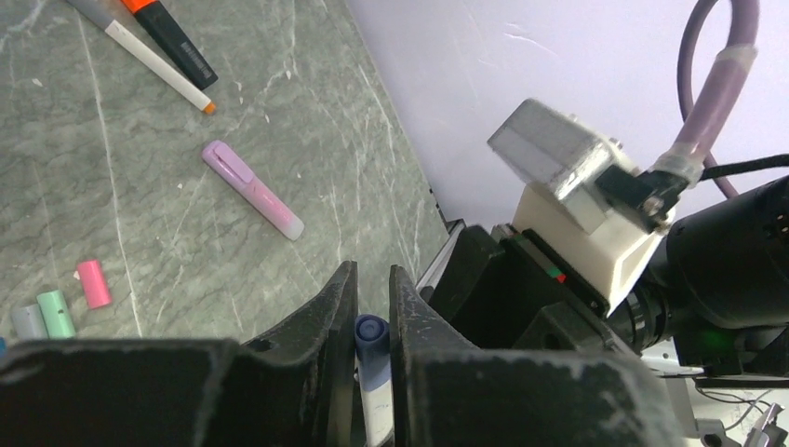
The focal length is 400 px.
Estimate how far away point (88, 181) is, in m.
0.28
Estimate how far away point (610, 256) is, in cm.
14.4
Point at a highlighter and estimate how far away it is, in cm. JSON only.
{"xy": [253, 189], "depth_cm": 36.8}
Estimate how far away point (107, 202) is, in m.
0.28
